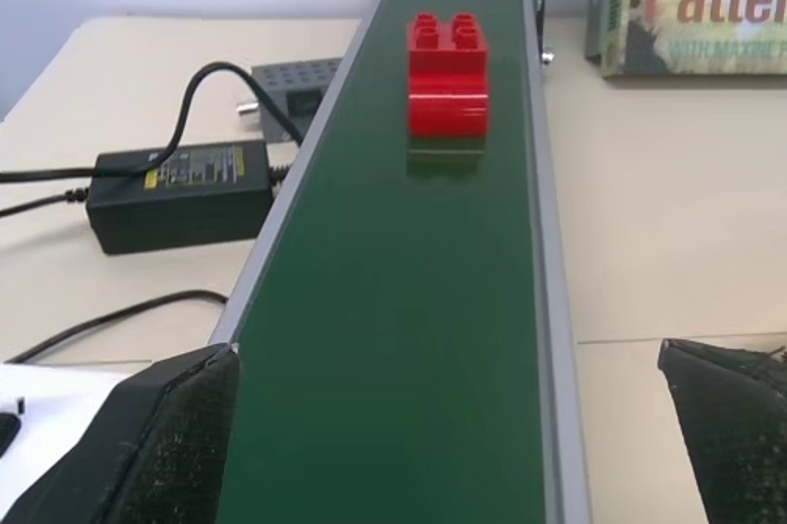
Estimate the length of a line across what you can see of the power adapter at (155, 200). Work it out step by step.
True size ~ 8.9 cm
Edge pixels: (86, 209), (271, 186)
Apparent size = sqrt((271 - 86)**2 + (209 - 186)**2) = 186 px
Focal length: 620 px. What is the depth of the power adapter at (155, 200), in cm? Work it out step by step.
Depth = focal length * true size / apparent size = 620 * 8.9 / 186 = 29.7 cm
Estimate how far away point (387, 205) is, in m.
0.21
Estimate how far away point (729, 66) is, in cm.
43.9
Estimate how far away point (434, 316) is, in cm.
17.3
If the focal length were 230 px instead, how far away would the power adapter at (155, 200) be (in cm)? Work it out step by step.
Depth = focal length * true size / apparent size = 230 * 8.9 / 186 = 11.0 cm
